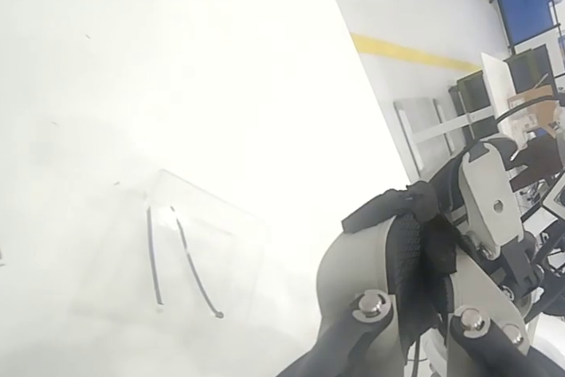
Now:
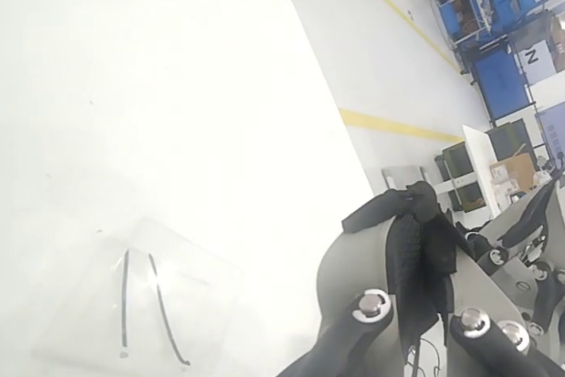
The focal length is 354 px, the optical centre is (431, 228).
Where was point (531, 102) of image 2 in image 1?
[556, 24]
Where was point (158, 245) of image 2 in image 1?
[178, 196]
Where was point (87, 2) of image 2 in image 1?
out of view
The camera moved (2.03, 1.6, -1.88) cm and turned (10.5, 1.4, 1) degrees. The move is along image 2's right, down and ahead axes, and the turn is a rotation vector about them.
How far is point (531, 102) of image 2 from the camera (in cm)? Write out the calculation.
Match in image 1: (556, 24)
Lens distortion: small
Without the rotation = (556, 24) rotated by (-10.5, -1.4, -1) degrees = (534, 102)
Shift in x = 534 − 531 = 3 px, too small to triangulate
Estimated depth ≈ 590.6 cm
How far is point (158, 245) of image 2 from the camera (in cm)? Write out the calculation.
Match in image 1: (178, 196)
Lens distortion: small
Without the rotation = (178, 196) rotated by (-10.5, -1.4, -1) degrees = (164, 266)
Shift in y = 266 − 245 = 21 px
Pixels from centre = 266 − 228 = 38 px
Depth = (focal length × move down − pixels from centre × move ahead) ÷ shift = (354 × 1.6 − 38 × (-1.88)) ÷ 21 = (566.4 − (-71.44)) ÷ 21 = 637.84 ÷ 21 = 30.4 cm
